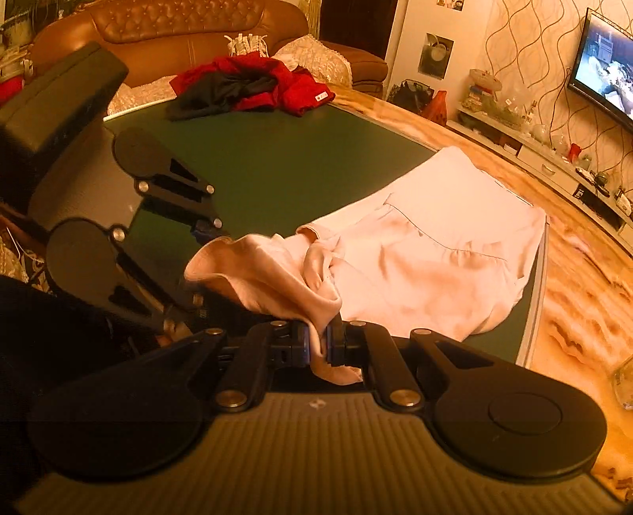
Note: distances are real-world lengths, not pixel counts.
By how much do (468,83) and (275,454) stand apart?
2403 millimetres

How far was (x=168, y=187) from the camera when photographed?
0.177 meters

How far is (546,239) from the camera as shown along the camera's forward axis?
0.403 meters

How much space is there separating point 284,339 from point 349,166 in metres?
0.393

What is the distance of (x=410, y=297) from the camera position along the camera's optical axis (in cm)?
25.4

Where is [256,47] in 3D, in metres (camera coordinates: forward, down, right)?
(1.312, -1.056, -0.306)

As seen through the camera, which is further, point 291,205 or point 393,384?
point 291,205

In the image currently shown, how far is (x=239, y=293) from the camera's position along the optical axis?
5.35 inches

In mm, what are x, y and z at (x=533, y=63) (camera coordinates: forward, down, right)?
(1377, -1302, 1573)

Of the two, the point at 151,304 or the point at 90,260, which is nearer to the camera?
the point at 90,260

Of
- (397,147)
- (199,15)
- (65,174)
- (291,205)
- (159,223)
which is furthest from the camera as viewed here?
(199,15)

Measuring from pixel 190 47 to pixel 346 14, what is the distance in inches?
70.18

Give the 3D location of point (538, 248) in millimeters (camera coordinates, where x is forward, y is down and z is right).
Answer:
(376, 6, 361)

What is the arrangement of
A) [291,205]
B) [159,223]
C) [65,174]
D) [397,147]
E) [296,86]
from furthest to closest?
[296,86] → [397,147] → [291,205] → [159,223] → [65,174]

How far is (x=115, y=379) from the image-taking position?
0.054 meters

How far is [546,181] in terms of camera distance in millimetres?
1441

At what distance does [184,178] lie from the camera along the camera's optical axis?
18.2cm

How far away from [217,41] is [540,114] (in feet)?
7.088

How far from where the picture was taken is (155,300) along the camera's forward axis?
0.145m

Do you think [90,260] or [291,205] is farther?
[291,205]

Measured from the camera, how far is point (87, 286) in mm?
107

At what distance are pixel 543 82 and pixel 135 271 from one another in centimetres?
242.1

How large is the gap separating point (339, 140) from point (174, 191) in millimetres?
405
